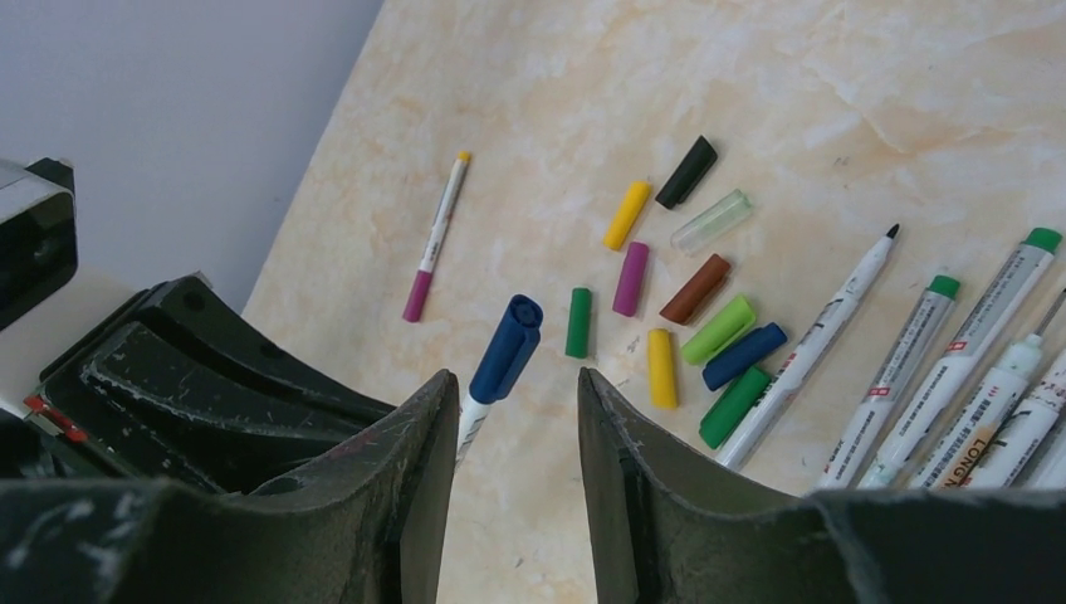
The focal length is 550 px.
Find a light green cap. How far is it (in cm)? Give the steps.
Pixel: (730, 324)
Opposite edges: (688, 363), (750, 306)
Apparent size = √((750 − 688)² + (363 − 306)²) = 84 px
Real size ≈ 4.0 cm
Distance from the camera = focal length × real size ÷ apparent size = 550 × 4.0 ÷ 84 = 26.2 cm
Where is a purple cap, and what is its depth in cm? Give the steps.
Pixel: (627, 295)
Opposite edges: (623, 314), (640, 243)
Apparent size = √((640 − 623)² + (314 − 243)²) = 73 px
Real size ≈ 4.1 cm
Distance from the camera = focal length × real size ÷ apparent size = 550 × 4.1 ÷ 73 = 30.9 cm
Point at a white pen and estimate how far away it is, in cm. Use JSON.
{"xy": [837, 311], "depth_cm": 23.0}
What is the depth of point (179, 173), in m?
0.61
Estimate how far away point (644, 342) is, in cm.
29.6
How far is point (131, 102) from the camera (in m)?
0.56
